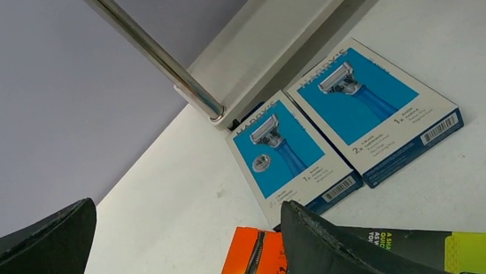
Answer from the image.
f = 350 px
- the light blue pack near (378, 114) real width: 11.2 cm
